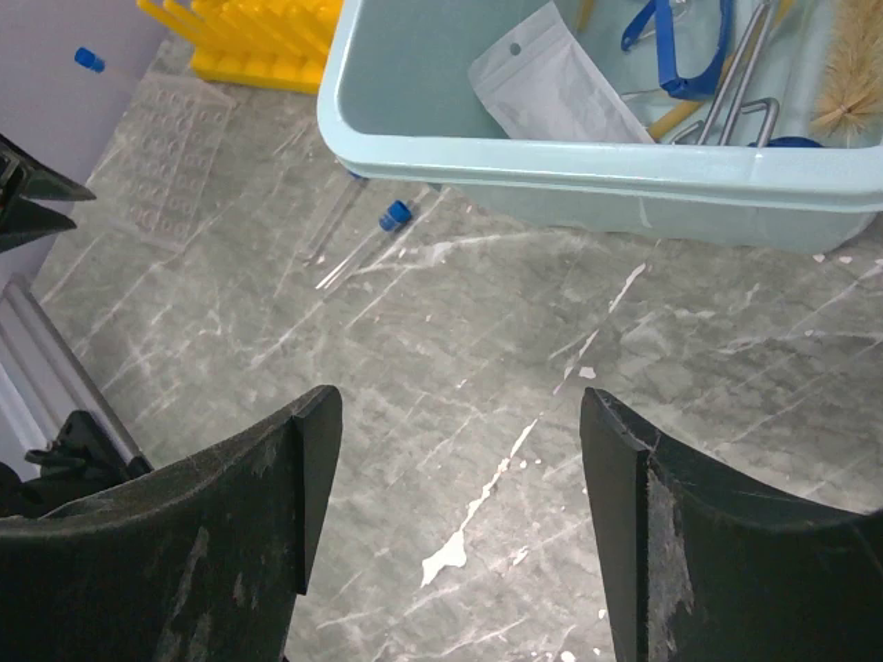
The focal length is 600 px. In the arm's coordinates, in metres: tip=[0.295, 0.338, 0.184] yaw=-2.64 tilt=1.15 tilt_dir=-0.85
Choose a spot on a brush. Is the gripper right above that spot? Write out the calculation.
Brush: pixel (860, 69)
Spot straight below the gripper: (626, 436)
Gap right in the picture ≈ 0.113 m
Gap up in the picture ≈ 0.134 m
Picture right, in the arm's axes = (cos(yaw), sin(yaw)) = (cos(-2.64), sin(-2.64)) = (-0.877, -0.481)
Picture up, in the arm's axes = (-sin(yaw), cos(yaw)) = (0.481, -0.877)
Move = gap right × picture right + gap up × picture up = 0.113 × (-0.877, -0.481) + 0.134 × (0.481, -0.877) = (-0.035, -0.172) m
Goal = tip + move = (0.295, 0.338) + (-0.035, -0.172) = (0.260, 0.166) m
Distance to move = √((-0.035)² + (-0.172)²) = 0.176 m
Lined up (within 0.02 m)? 0.176 ≥ 0.02, so no
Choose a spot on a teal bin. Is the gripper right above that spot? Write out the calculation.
Teal bin: pixel (660, 173)
Spot straight below the gripper: (626, 436)
Gap right in the picture ≈ 0.049 m
Gap up in the picture ≈ 0.063 m
Picture right, in the arm's axes = (cos(yaw), sin(yaw)) = (cos(-2.64), sin(-2.64)) = (-0.877, -0.481)
Picture up, in the arm's axes = (-sin(yaw), cos(yaw)) = (0.481, -0.877)
Move = gap right × picture right + gap up × picture up = 0.049 × (-0.877, -0.481) + 0.063 × (0.481, -0.877) = (-0.013, -0.079) m
Goal = tip + move = (0.295, 0.338) + (-0.013, -0.079) = (0.282, 0.259) m
Distance to move = √((-0.013)² + (-0.079)²) = 0.080 m
Lined up (within 0.02 m)? 0.080 ≥ 0.02, so no
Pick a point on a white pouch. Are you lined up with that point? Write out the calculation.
White pouch: pixel (549, 83)
Spot straight below the gripper: (626, 436)
Gap right in the picture ≈ -0.017 m
Gap up in the picture ≈ 0.176 m
Picture right, in the arm's axes = (cos(yaw), sin(yaw)) = (cos(-2.64), sin(-2.64)) = (-0.877, -0.481)
Picture up, in the arm's axes = (-sin(yaw), cos(yaw)) = (0.481, -0.877)
Move = gap right × picture right + gap up × picture up = -0.017 × (-0.877, -0.481) + 0.176 × (0.481, -0.877) = (0.100, -0.146) m
Goal = tip + move = (0.295, 0.338) + (0.100, -0.146) = (0.395, 0.192) m
Distance to move = √(0.100² + (-0.146)²) = 0.177 m
Lined up (within 0.02 m)? 0.177 ≥ 0.02, so no
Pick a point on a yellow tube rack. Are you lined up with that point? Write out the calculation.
Yellow tube rack: pixel (253, 42)
Spot straight below the gripper: (626, 436)
Gap right in the picture ≈ -0.255 m
Gap up in the picture ≈ 0.298 m
Picture right, in the arm's axes = (cos(yaw), sin(yaw)) = (cos(-2.64), sin(-2.64)) = (-0.877, -0.481)
Picture up, in the arm's axes = (-sin(yaw), cos(yaw)) = (0.481, -0.877)
Move = gap right × picture right + gap up × picture up = -0.255 × (-0.877, -0.481) + 0.298 × (0.481, -0.877) = (0.367, -0.139) m
Goal = tip + move = (0.295, 0.338) + (0.367, -0.139) = (0.662, 0.199) m
Distance to move = √(0.367² + (-0.139)²) = 0.392 m
Lined up (within 0.02 m)? 0.392 ≥ 0.02, so no
